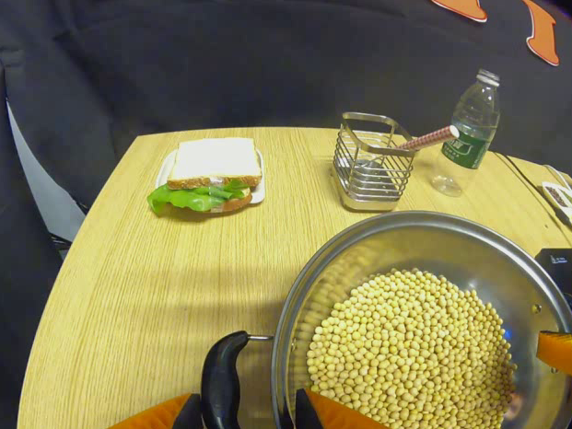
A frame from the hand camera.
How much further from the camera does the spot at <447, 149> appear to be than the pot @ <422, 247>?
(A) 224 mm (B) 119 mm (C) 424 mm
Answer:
B
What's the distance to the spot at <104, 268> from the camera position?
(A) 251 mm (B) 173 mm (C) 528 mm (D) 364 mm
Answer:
A
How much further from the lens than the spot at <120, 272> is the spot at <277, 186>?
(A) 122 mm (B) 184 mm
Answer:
A
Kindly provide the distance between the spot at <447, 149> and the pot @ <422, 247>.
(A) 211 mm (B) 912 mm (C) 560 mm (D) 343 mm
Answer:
A
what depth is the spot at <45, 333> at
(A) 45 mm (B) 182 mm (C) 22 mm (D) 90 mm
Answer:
B
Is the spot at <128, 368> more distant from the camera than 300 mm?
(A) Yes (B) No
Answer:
B
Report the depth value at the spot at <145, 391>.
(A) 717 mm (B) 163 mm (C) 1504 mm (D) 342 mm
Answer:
B
